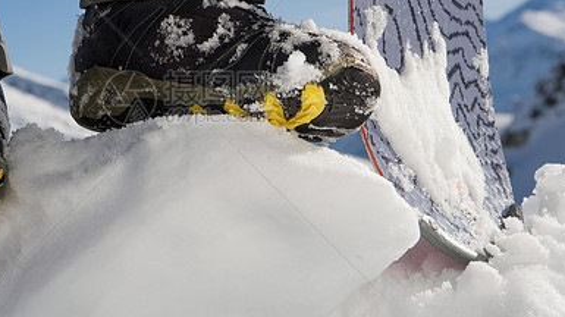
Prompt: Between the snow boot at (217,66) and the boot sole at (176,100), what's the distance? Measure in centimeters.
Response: 5.6 centimetres

